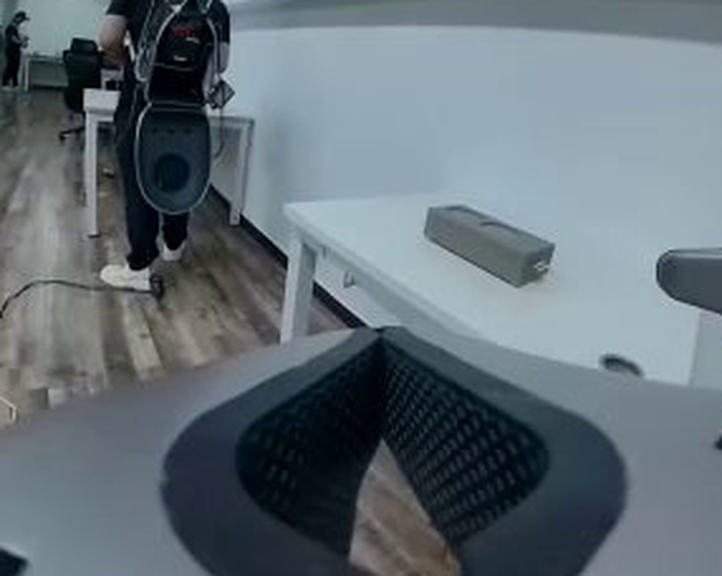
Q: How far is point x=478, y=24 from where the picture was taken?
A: 1004mm
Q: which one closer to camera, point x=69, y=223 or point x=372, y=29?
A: Point x=372, y=29
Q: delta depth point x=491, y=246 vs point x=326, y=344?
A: 618mm
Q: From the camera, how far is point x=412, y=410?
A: 101mm
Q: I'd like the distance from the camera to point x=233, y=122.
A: 2254mm
